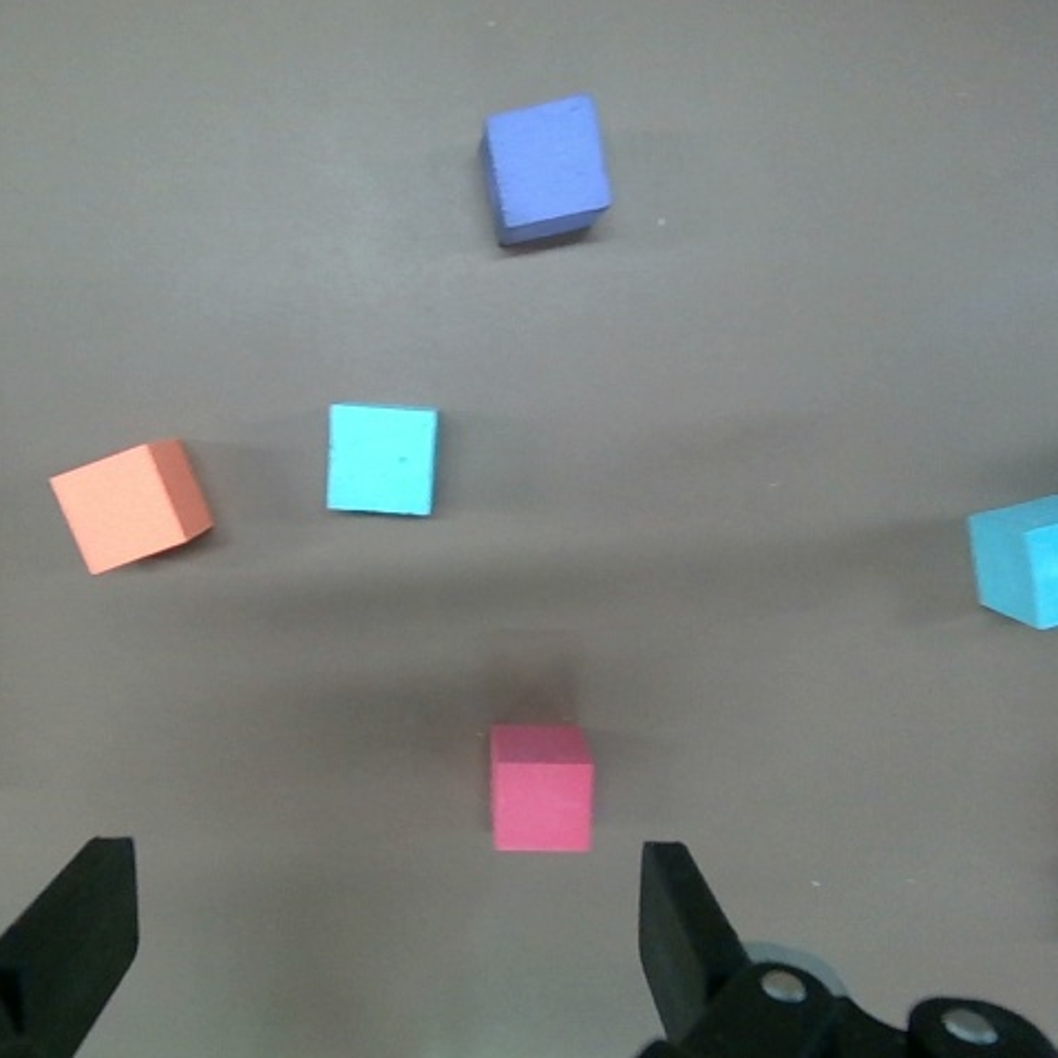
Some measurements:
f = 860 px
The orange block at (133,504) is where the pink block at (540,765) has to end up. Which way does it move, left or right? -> left
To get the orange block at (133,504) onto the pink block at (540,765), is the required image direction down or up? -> down
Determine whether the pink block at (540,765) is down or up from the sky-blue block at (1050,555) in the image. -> down
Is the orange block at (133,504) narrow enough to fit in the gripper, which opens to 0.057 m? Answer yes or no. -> no
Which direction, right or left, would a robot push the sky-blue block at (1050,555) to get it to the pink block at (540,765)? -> left
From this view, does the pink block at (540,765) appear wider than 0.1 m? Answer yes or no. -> no
